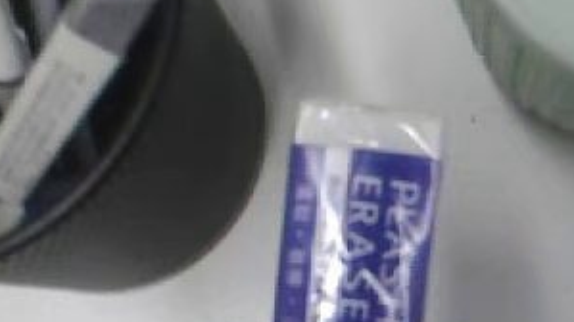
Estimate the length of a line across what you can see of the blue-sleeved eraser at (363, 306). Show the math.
Real size ≈ 1.9 cm
Endpoints: (275, 297), (423, 313)
Size in pixels = √((423 - 275)² + (313 - 297)²) = 149 px
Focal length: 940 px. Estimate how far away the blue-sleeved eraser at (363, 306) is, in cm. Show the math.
Distance from the camera = focal length × real size / size in pixels = 940 × 1.9 / 149 = 12.0 cm
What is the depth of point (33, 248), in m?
0.139
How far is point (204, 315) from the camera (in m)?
0.229
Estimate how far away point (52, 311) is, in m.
0.232
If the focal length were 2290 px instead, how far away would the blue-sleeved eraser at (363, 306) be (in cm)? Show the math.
Distance from the camera = focal length × real size / size in pixels = 2290 × 1.9 / 149 = 29.2 cm
